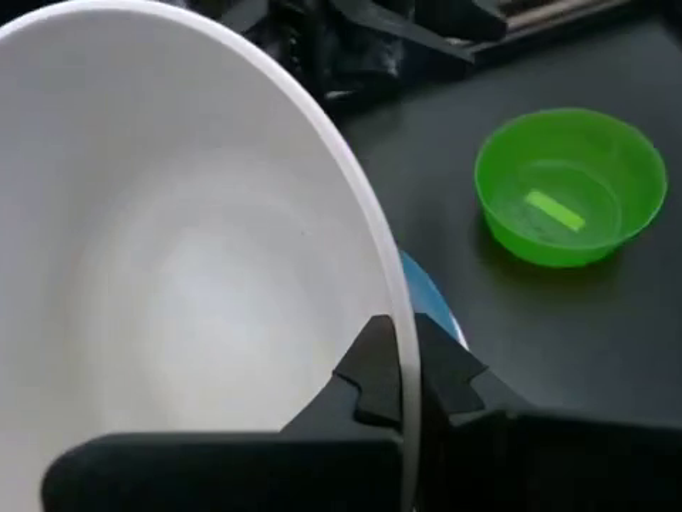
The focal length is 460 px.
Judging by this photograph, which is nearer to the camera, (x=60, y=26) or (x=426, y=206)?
(x=60, y=26)

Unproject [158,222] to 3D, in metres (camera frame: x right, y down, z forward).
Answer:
(-0.062, -0.011, 0.156)

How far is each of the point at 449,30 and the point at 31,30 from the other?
0.207 metres

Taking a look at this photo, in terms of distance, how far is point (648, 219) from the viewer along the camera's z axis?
11.22 inches

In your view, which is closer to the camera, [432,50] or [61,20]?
[61,20]

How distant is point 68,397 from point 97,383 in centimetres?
1.0

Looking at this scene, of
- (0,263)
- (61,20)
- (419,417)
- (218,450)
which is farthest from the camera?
(0,263)

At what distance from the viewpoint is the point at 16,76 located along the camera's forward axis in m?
0.122

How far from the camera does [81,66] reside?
0.121 metres

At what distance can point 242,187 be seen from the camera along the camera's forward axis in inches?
5.47

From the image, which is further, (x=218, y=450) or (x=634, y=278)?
(x=634, y=278)

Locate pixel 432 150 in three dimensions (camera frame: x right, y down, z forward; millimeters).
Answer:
(81, -94, 409)

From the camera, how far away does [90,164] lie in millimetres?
147

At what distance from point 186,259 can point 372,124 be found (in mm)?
322

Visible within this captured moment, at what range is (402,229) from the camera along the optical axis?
37.2 cm

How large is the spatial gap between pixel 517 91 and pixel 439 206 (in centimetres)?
14.7

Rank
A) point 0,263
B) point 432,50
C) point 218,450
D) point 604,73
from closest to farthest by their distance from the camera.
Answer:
point 218,450 → point 0,263 → point 432,50 → point 604,73

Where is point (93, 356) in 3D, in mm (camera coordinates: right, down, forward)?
(-90, 36, 165)

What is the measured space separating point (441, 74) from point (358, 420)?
0.687 feet

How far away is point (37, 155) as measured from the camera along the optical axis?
14.2 cm

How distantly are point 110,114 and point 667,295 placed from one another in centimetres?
33.7

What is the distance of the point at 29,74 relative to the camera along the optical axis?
12.3 cm

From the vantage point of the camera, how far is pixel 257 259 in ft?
0.482
